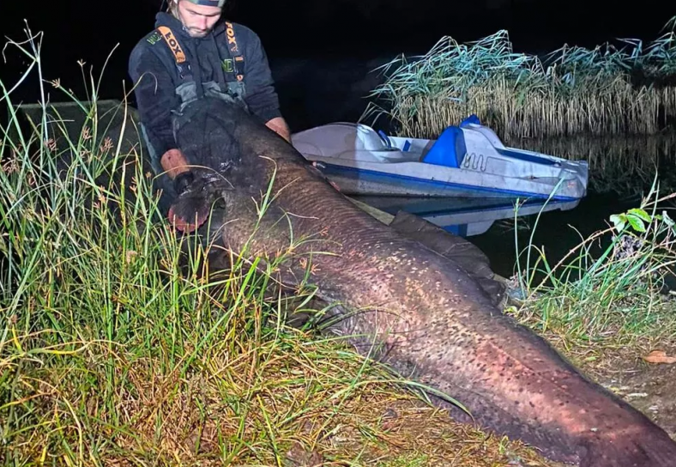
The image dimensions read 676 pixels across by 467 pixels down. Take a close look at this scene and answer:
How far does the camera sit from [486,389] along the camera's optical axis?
2.78 m

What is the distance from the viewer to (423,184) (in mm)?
9024

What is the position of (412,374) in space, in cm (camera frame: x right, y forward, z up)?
(24, 296, -46)

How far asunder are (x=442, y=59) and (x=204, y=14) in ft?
23.7

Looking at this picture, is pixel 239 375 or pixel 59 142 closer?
pixel 239 375

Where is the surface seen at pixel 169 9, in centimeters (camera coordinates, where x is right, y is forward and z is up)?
(-81, 433, 107)

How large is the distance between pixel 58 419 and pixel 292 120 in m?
11.6

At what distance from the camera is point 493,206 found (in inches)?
354

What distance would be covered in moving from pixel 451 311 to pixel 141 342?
1.00 meters

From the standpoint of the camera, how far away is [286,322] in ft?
10.4

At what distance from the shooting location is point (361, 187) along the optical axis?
30.0 feet

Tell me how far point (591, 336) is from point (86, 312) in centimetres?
190

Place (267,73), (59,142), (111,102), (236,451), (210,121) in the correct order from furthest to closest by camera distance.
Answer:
(111,102) → (59,142) → (267,73) → (210,121) → (236,451)

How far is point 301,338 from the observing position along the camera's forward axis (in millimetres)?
3102

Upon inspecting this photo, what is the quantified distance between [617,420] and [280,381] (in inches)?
39.2

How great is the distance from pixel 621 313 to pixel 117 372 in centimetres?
209

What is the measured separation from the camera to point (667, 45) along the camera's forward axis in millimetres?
14366

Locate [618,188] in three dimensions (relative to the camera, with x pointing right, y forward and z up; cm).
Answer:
(301, 965, 48)

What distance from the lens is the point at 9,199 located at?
106 inches

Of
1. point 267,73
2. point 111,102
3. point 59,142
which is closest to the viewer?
point 267,73

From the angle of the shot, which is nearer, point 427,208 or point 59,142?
point 59,142

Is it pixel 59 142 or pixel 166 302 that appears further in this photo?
pixel 59 142

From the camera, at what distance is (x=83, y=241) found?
3.02 meters
